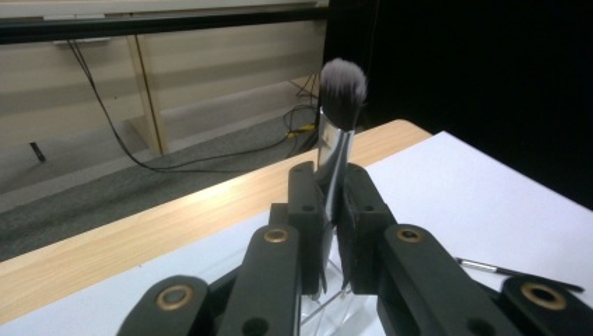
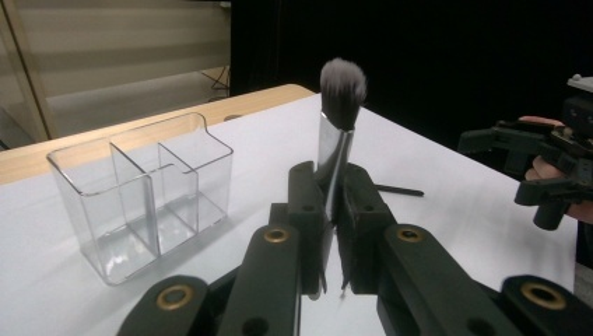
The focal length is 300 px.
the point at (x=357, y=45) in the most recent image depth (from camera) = 1.177 meters
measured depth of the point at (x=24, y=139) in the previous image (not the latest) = 1.092 meters
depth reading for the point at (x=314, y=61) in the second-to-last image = 1.858 meters
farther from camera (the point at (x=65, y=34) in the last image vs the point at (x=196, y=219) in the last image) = The point at (x=65, y=34) in the last image
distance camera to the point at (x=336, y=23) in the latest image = 1.212 meters
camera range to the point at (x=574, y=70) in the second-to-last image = 0.817 meters
